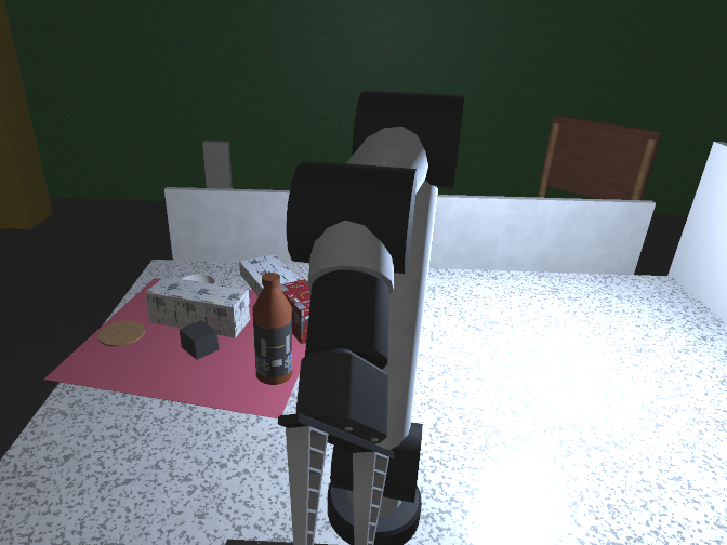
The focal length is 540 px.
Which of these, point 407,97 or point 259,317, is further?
point 259,317

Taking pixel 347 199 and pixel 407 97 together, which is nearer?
pixel 347 199

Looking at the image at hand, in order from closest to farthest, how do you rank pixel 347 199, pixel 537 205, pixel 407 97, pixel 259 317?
pixel 347 199 < pixel 407 97 < pixel 259 317 < pixel 537 205

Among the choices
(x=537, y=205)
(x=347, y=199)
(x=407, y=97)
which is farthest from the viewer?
(x=537, y=205)

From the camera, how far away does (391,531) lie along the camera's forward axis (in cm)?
64.5

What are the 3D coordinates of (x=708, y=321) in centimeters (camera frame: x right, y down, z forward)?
(72.9, 10.4, 120.0)

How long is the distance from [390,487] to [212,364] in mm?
466

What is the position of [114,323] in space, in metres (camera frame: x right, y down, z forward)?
(-0.505, 0.104, 1.056)

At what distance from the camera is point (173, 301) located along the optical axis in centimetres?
103.6

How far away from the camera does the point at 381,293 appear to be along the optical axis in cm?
41.9

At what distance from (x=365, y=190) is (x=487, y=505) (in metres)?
0.507

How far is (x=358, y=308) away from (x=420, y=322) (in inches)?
8.10

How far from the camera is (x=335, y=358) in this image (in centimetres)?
37.5

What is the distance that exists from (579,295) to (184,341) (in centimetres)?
88.1

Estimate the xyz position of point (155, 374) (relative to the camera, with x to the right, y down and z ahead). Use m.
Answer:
(-0.369, 0.181, 0.928)

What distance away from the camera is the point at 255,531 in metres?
0.669

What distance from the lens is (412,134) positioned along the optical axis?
506 millimetres

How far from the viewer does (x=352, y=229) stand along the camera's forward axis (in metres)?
0.430

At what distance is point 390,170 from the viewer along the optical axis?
17.87 inches

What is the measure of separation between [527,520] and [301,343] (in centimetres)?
49.7

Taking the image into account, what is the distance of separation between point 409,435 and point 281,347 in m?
0.329

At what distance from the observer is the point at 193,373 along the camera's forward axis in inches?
36.89
